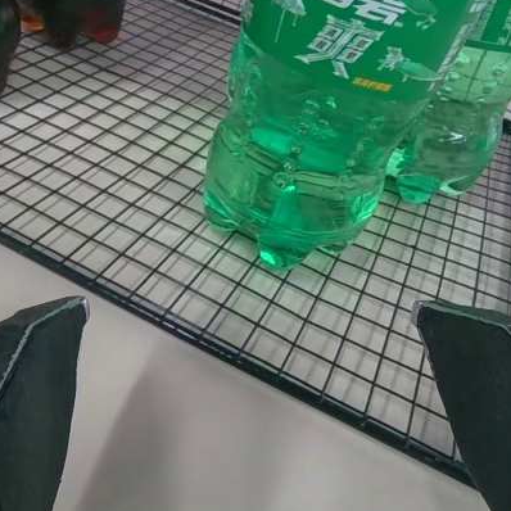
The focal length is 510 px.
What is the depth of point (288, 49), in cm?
13.5
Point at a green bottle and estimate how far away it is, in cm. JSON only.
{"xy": [348, 93], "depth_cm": 13.7}
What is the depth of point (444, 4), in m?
0.120
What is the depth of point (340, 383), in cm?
15.3
